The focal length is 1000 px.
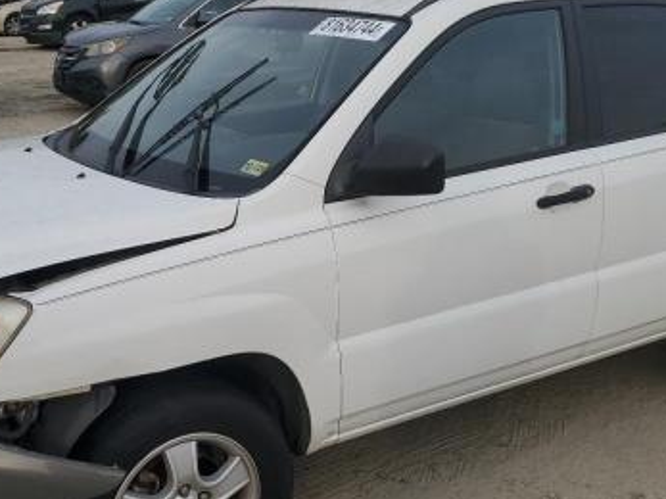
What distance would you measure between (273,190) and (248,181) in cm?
13

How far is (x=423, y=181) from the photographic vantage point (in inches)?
115

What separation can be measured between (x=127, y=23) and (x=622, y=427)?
993cm

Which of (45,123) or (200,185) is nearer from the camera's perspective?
(200,185)

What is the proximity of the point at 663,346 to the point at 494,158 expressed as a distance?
2.11m

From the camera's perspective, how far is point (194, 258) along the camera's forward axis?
2.75 m

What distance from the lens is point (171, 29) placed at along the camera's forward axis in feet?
39.2

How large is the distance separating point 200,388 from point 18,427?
19.9 inches

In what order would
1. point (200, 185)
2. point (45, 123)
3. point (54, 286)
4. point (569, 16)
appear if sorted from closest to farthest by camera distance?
point (54, 286), point (200, 185), point (569, 16), point (45, 123)

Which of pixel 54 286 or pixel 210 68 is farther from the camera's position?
pixel 210 68

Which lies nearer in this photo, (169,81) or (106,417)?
(106,417)

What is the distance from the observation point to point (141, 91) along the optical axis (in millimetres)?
3959

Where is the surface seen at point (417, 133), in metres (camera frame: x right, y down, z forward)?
(0.27, -0.38, 3.25)

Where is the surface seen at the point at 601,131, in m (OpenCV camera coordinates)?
(0.98, -0.43, 3.66)

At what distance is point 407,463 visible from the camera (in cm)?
387

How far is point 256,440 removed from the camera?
2.91 meters

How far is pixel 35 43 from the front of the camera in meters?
21.6

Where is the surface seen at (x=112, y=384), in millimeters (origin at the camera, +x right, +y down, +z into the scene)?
(-599, 367, 2683)

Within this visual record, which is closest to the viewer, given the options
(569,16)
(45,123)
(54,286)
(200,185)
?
(54,286)

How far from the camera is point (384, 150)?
292 centimetres

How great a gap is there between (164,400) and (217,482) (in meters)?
0.34

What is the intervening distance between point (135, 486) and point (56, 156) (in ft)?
4.52

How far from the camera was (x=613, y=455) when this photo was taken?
3.95 m
